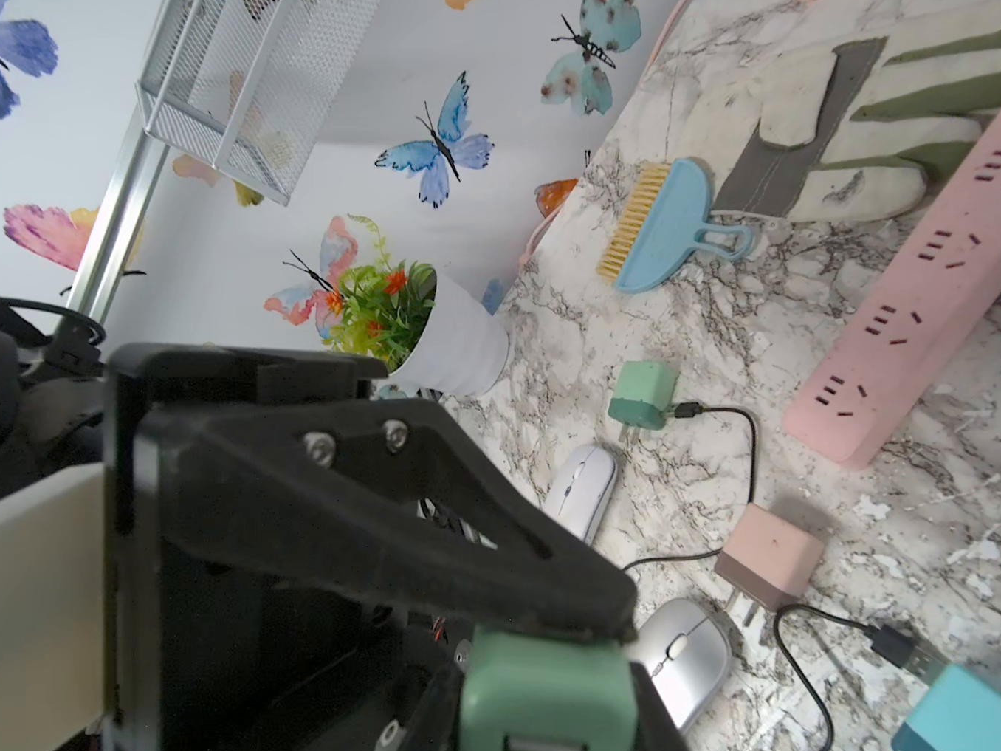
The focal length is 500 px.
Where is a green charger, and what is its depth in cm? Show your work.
Location: (642, 394)
Edges: (634, 425), (651, 361)
Size in the image = √((651 - 634)² + (425 - 361)²) = 66 px
True size ≈ 4.8 cm
Distance from the camera = focal length × true size / size in the image = 500 × 4.8 / 66 = 36.4 cm
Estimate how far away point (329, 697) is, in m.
0.111
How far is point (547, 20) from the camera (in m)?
0.559
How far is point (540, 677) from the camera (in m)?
0.071
